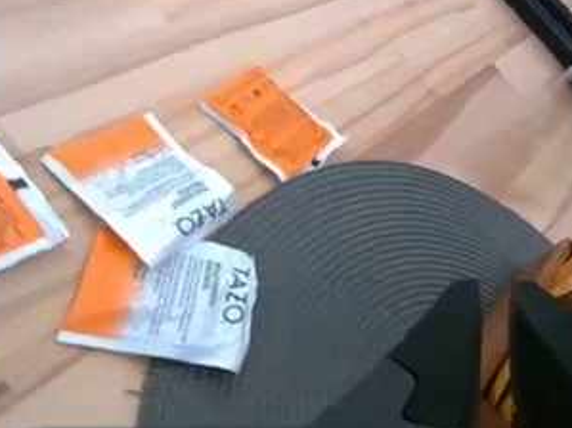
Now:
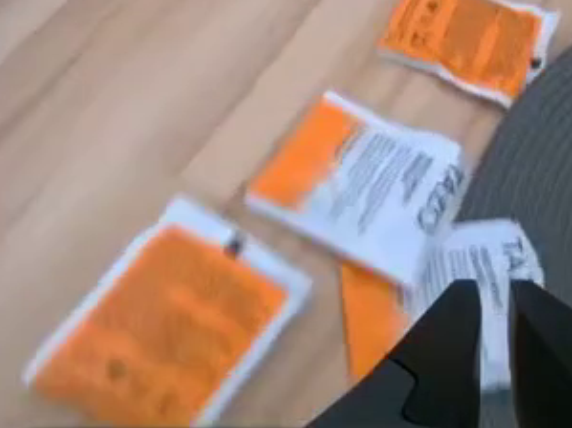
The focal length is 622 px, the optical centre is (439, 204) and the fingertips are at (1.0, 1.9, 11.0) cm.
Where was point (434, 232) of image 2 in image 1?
[185, 238]
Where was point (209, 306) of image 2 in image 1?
out of view
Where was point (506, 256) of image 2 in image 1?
[232, 276]
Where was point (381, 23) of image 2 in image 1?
[213, 87]
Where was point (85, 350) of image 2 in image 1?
out of view
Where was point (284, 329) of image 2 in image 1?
[29, 256]
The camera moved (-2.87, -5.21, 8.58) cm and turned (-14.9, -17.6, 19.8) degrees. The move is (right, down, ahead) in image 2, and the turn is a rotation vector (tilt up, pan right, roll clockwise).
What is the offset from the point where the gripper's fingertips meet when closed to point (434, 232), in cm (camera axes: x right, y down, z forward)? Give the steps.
In image 1: (185, 238)
Lens distortion: small
Corrected for the turn = (185, 238) rotated by (14.9, 17.6, -19.8) degrees = (383, 127)
Parallax in y = 127 - 232 = -105 px
Pixels from centre = 127 - 204 = -77 px
Depth = (focal length * move down - pixels from centre * move ahead) / parallax = (622 * (-5.21) - (-77) * 8.58) / (-105) = (-3240.62 - (-660.66)) / (-105) = -2579.96 / (-105) = 24.6 cm
Right of the camera = (x - centre x) * depth / focal length = (434 - 439) * 24.6 / 622 = -0.2 cm
Down from the camera = (y - centre y) * depth / focal length = (232 - 204) * 24.6 / 622 = 1.1 cm
From the fingertips = (right, down, depth) - fingertips = (-0.2, 1.1, 24.6) - (1.0, 1.9, 11.0) = (-1.2, -0.8, 13.6) cm
Between the fingers? no
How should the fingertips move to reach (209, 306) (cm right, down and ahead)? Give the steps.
In image 1: out of view, so can't triangulate
Estimated depth ~ 22.0 cm
Right of the camera = (x - centre x) * depth / focal length = (209 - 439) * 22.0 / 622 = -8.1 cm
Down from the camera = (y - centre y) * depth / focal length = (306 - 204) * 22.0 / 622 = 3.6 cm
From the fingertips = (right, down, depth) - fingertips = (-8.1, 3.6, 22.0) - (1.0, 1.9, 11.0) = (-9.1, 1.7, 11.0) cm
Between the fingers? no
